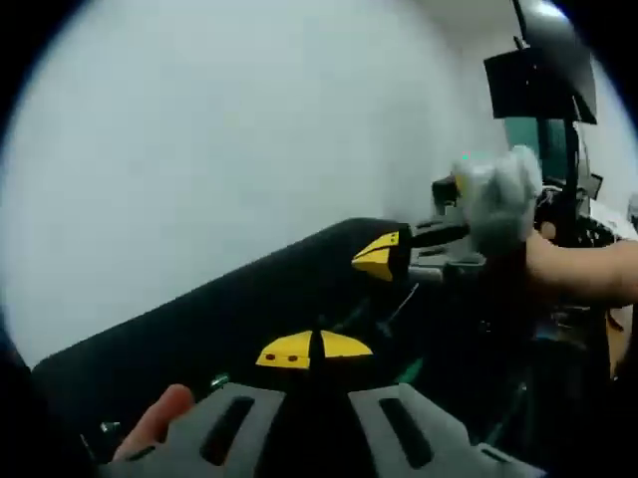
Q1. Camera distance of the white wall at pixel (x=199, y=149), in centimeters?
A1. Approximately 32.9cm.

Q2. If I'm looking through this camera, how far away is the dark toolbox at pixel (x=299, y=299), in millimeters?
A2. Somewhere near 270mm.

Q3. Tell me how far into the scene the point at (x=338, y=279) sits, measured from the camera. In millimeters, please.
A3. Looks like 294mm.

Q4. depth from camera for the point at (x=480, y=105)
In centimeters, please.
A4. 103.1cm.

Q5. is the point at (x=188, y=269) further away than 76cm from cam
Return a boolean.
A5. false

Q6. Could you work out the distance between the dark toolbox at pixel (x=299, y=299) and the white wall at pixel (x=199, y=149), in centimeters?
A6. Estimated: 32.9cm.

